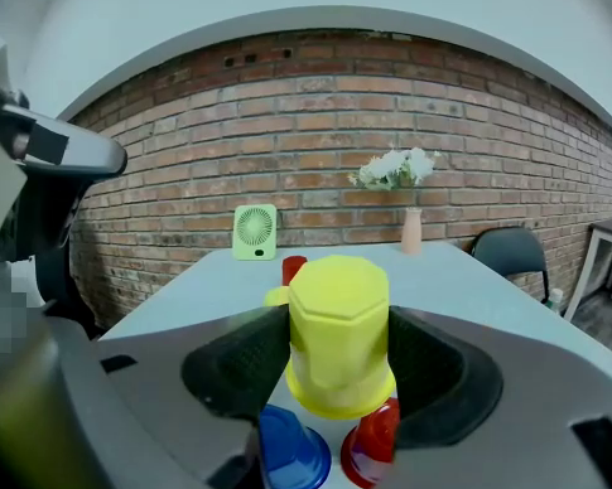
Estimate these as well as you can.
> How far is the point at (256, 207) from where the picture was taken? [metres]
0.57
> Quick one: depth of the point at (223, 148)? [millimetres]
539
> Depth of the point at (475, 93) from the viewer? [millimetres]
354
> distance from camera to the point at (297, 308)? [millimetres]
93
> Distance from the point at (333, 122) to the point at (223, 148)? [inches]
14
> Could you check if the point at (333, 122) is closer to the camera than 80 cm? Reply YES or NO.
YES
